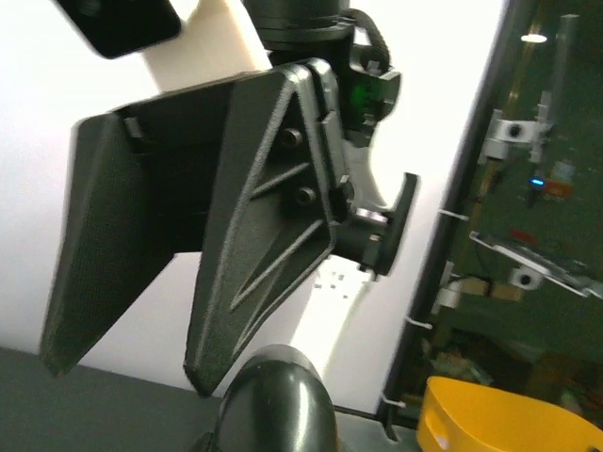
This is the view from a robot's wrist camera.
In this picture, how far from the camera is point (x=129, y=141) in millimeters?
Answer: 153 millimeters
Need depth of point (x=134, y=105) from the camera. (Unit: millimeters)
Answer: 154 millimeters
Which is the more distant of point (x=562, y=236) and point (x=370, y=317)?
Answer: point (x=562, y=236)
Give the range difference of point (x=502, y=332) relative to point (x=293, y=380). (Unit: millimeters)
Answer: 2624 millimeters
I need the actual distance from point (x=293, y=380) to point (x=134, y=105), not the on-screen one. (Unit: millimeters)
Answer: 118 millimeters
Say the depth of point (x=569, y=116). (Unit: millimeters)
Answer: 2533 millimeters
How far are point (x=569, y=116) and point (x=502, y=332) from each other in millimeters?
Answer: 1382 millimeters
